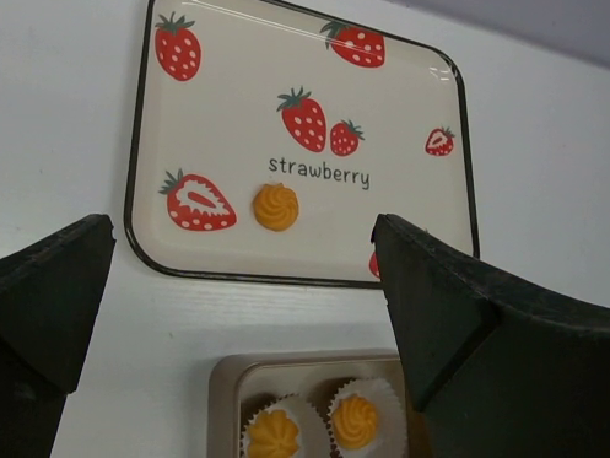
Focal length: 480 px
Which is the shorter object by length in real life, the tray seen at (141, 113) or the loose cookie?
The loose cookie.

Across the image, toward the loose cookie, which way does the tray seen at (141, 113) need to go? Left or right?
Right.

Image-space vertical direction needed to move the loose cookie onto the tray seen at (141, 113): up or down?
Up.

